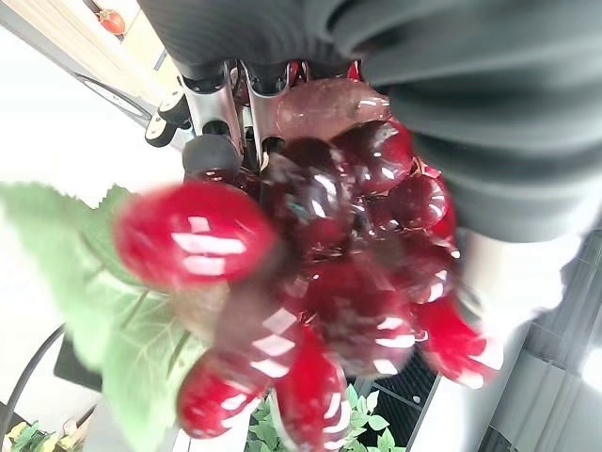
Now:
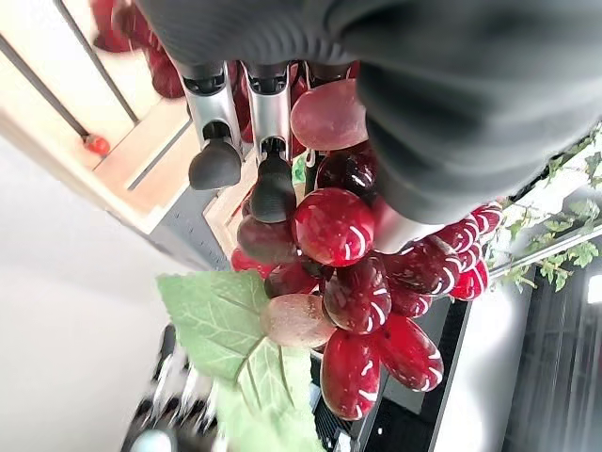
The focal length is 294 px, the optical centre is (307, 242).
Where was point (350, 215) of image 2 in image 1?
moved
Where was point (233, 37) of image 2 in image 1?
on the gripper
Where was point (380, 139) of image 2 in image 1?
on the gripper
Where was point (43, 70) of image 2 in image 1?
out of view
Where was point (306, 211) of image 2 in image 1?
moved
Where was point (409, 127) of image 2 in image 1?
on the gripper
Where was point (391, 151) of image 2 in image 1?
on the gripper
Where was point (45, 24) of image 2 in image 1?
out of view
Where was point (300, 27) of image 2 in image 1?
on the gripper
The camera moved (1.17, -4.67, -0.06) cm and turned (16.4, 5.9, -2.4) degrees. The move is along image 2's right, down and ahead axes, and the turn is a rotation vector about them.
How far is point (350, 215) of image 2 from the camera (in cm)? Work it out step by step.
Same point in image 1: it moved, so can't triangulate
Estimated depth ~ 9.0 cm
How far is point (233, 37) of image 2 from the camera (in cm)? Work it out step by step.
Same point in image 1: it moves with the camera, so can't triangulate
Estimated depth ~ 7.0 cm
